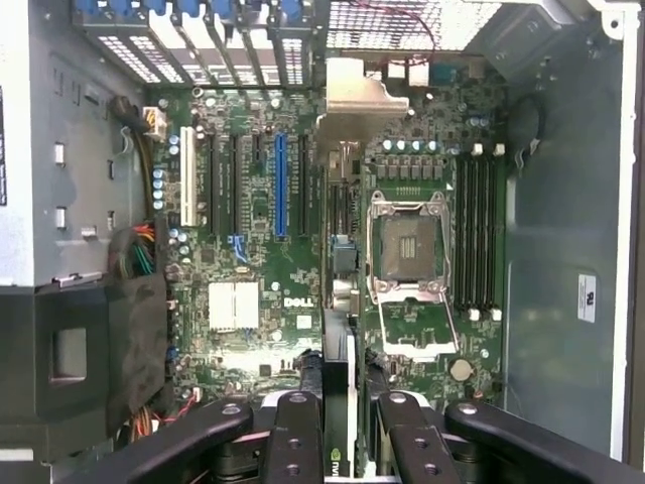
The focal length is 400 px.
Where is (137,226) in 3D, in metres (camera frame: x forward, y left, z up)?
(0.320, 0.149, 0.016)

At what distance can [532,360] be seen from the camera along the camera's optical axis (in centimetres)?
32.0

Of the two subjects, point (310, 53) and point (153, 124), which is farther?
point (153, 124)

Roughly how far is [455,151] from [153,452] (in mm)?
343

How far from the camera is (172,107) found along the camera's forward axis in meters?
0.35

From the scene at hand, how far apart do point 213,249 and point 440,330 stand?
222mm

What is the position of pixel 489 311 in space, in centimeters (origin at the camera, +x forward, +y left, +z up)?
(35.5, -15.0, -5.8)

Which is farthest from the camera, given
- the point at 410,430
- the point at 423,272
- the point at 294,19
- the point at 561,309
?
the point at 423,272

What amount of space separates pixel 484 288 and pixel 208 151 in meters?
0.28

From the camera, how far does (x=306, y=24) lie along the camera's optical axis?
9.82 inches

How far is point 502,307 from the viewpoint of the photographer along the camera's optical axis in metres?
0.36

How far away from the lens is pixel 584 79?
0.833ft

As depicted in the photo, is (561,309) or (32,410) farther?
(561,309)

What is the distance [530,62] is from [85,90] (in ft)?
1.02

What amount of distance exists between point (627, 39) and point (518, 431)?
235mm

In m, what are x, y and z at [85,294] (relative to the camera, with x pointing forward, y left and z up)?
(0.233, 0.140, -0.029)

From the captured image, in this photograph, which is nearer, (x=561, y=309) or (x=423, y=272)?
(x=561, y=309)

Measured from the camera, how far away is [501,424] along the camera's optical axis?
3.61 inches

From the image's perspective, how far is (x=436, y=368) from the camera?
0.37m

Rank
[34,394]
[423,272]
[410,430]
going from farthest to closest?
1. [423,272]
2. [34,394]
3. [410,430]

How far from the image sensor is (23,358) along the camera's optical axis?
211 mm

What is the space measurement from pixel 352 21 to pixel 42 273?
25.5 cm

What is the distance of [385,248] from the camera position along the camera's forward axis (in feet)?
1.19
